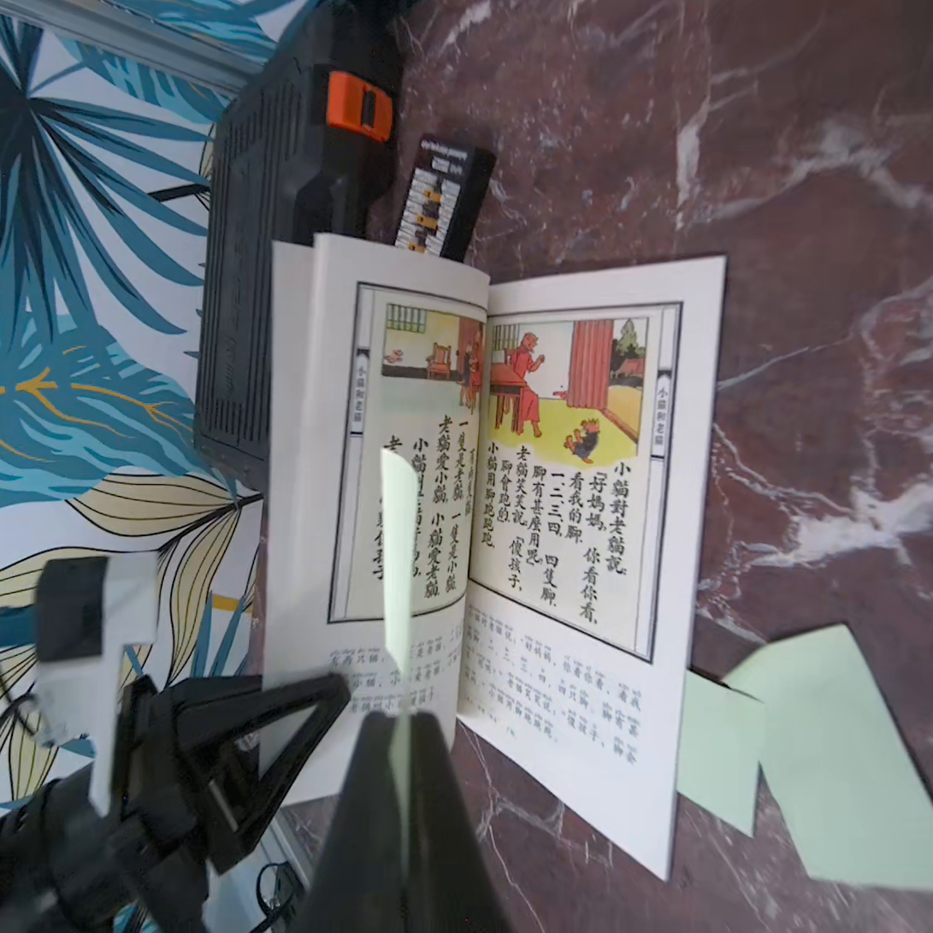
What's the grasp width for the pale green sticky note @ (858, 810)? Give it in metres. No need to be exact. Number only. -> 0.05
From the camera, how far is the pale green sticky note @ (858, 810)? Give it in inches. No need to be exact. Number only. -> 8
